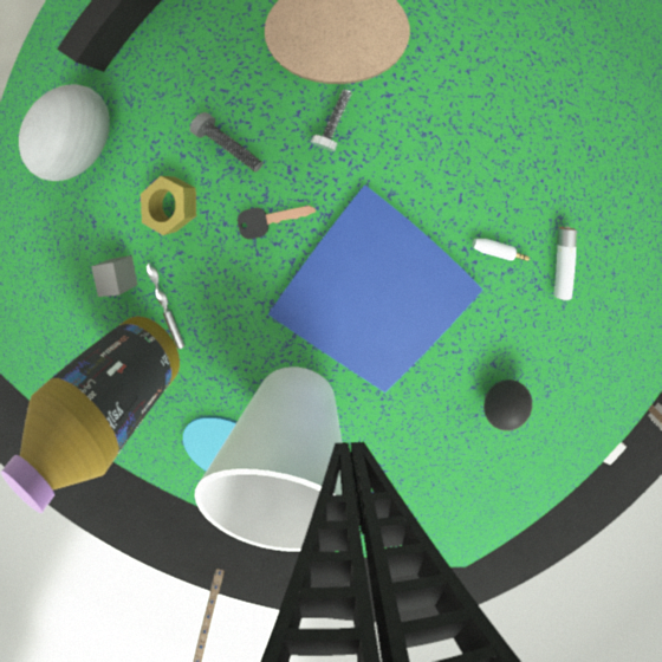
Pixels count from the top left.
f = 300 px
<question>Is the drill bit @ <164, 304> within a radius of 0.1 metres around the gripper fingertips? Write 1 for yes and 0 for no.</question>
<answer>0</answer>
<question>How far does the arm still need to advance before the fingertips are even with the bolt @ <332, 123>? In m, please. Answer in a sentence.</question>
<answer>The remaining forward travel before the fingers are even with the bolt @ <332, 123> is 0.073 metres.</answer>
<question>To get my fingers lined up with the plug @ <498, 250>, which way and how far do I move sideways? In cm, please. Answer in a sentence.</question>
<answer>Measured left/right from the fingertips, the plug @ <498, 250> sits 10.0 centimetres to the right.</answer>
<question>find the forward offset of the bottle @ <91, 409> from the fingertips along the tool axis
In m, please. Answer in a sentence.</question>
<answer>Depth-wise, along the approach, the bottle @ <91, 409> lies in front of the fingers by 0.021 metres.</answer>
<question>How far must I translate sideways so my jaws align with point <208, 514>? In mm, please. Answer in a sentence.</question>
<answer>The off-center distance of point <208, 514> from the gripper centerline is 73 millimetres to the left.</answer>
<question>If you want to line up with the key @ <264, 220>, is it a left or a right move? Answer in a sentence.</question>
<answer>Relative to my fingers, the key @ <264, 220> is on my left.</answer>
